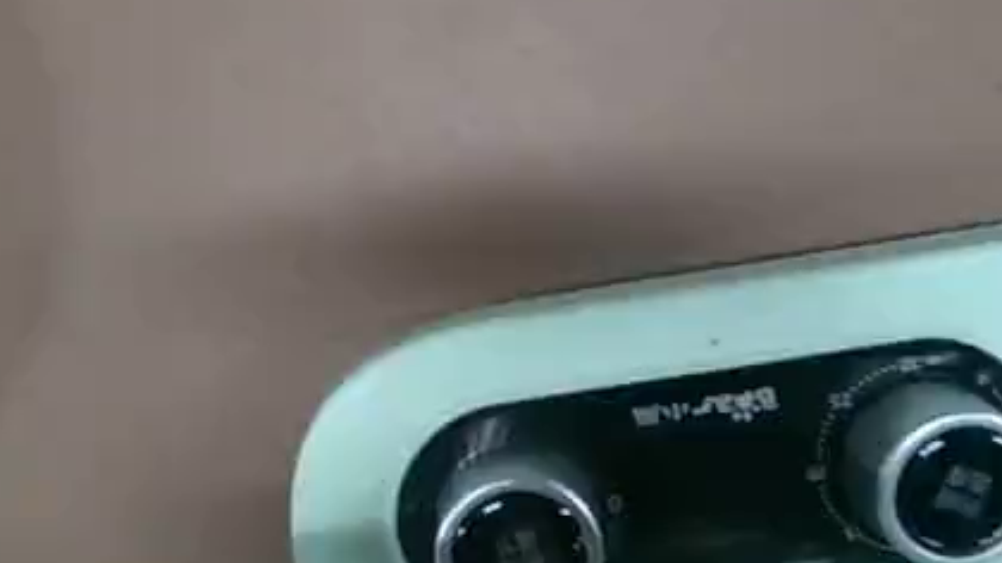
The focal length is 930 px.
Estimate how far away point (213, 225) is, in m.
0.238
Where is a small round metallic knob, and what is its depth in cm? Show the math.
Location: (941, 471)
Endpoints: (892, 549), (989, 404)
Size in pixels = √((989 - 892)² + (549 - 404)²) = 174 px
True size ≈ 3.3 cm
Depth = focal length × true size / size in pixels = 930 × 3.3 / 174 = 17.6 cm
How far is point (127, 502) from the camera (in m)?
0.252
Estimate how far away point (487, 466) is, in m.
0.184
